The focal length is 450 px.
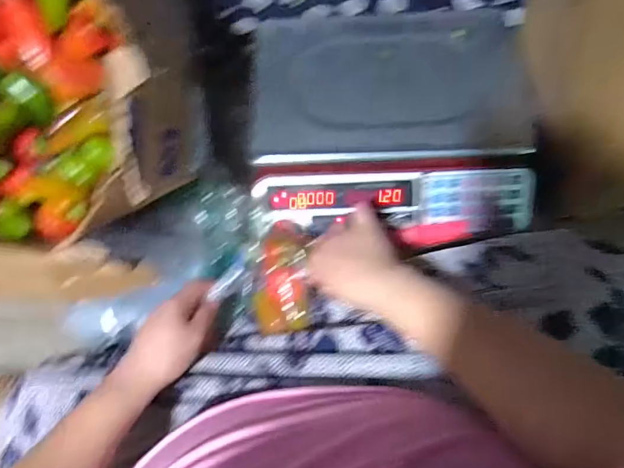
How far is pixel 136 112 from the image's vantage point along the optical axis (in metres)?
0.39

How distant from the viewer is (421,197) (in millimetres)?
561

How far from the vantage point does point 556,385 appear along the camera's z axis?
0.965ft

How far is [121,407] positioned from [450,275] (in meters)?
0.32

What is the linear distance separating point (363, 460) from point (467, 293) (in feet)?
0.63

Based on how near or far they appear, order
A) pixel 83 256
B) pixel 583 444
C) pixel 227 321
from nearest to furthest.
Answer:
pixel 583 444 < pixel 83 256 < pixel 227 321

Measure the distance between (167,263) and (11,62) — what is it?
267 millimetres

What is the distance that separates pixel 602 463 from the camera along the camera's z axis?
0.24 meters

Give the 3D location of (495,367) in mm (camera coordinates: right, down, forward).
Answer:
(137, 100, 326)

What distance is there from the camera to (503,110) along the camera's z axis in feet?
1.76

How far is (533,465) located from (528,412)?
0.04 metres

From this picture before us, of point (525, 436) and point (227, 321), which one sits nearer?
point (525, 436)

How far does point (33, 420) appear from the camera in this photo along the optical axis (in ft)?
1.59

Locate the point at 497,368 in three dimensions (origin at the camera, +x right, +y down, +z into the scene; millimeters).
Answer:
(138, 100, 325)

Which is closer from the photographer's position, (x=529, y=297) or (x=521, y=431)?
(x=521, y=431)

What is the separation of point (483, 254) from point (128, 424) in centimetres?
35.5

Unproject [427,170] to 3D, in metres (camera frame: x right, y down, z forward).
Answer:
(0.144, -0.078, 0.554)

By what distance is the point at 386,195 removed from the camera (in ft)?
1.86

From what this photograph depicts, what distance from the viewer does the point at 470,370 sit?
1.094 feet

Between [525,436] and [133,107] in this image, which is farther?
[133,107]

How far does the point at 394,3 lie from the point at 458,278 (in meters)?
0.42

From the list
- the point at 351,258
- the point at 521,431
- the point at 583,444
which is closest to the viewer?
the point at 583,444

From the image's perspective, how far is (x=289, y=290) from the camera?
0.49m
